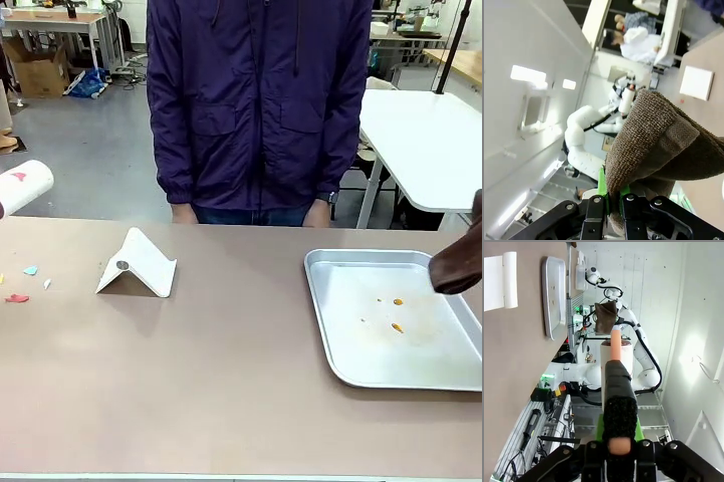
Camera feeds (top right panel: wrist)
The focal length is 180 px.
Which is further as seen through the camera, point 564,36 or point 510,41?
point 564,36

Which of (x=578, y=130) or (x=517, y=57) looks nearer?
(x=578, y=130)

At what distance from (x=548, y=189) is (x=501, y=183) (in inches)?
69.96

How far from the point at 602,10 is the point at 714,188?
6.15m

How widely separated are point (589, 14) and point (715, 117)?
19.517 ft

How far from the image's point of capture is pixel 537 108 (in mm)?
3173

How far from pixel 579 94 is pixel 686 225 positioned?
5.45m

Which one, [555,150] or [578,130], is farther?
[555,150]

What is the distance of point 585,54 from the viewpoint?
501.9cm

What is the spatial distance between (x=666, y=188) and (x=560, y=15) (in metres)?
3.49

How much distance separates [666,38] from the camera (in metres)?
1.71

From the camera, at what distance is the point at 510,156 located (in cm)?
255.5

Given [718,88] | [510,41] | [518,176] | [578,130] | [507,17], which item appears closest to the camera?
[718,88]

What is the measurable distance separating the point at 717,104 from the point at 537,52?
2732 mm

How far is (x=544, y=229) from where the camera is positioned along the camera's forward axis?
0.07m

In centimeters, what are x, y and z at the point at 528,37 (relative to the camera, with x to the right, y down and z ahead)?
(-105.7, -115.8, 224.8)

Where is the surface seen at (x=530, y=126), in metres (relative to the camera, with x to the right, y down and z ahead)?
(-1.290, 0.106, 3.053)

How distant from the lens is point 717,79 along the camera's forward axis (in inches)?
21.02

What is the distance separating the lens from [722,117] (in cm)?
46.2

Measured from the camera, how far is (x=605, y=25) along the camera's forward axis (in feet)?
17.90

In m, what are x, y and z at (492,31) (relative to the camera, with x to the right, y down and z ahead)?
(-1.200, -0.957, 1.543)

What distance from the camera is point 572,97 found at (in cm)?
498.3

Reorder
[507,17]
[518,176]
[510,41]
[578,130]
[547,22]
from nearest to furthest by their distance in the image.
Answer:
[578,130]
[507,17]
[510,41]
[547,22]
[518,176]
